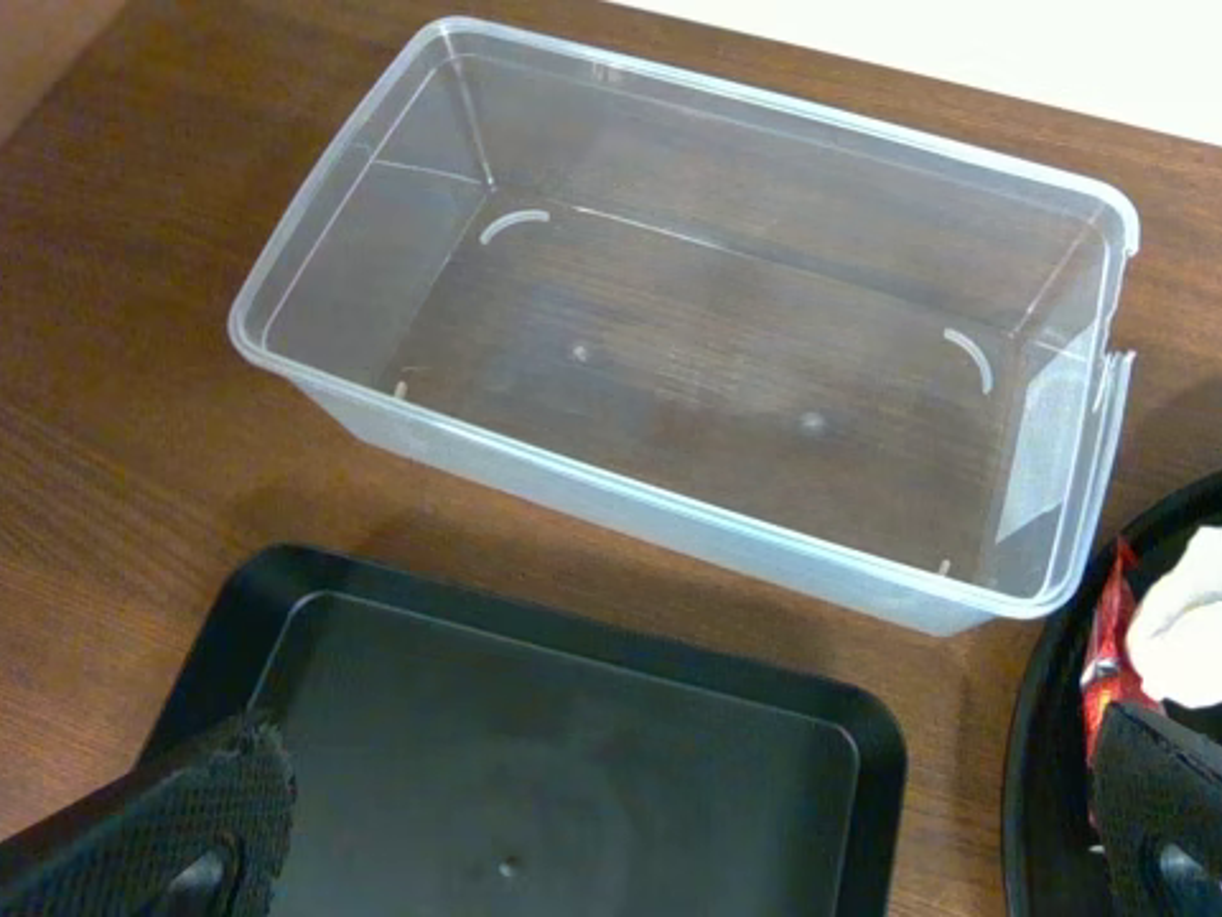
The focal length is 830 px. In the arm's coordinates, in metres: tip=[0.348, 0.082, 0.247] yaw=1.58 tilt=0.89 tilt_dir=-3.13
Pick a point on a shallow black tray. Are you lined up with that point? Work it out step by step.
Shallow black tray: at (540, 762)
Going straight down, the gripper lands at: (695, 817)
Offset right in the picture ≈ -0.062 m
Offset up in the picture ≈ 0.020 m
Picture right, in the arm's axes = (cos(yaw), sin(yaw)) = (cos(1.58), sin(1.58)) = (-0.009, 1.000)
Picture up, in the arm's axes = (-sin(yaw), cos(yaw)) = (-1.000, -0.009)
Move = offset right * picture right + offset up * picture up = -0.062 * (-0.009, 1.000) + 0.020 * (-1.000, -0.009) = (-0.019, -0.062) m
New position = tip + move = (0.348, 0.082) + (-0.019, -0.062) = (0.329, 0.020) m
Length of the move = sqrt((-0.019)^2 + (-0.062)^2) = 0.065 m
Lined up (within 0.02 m)? 0.065 >= 0.02, so no
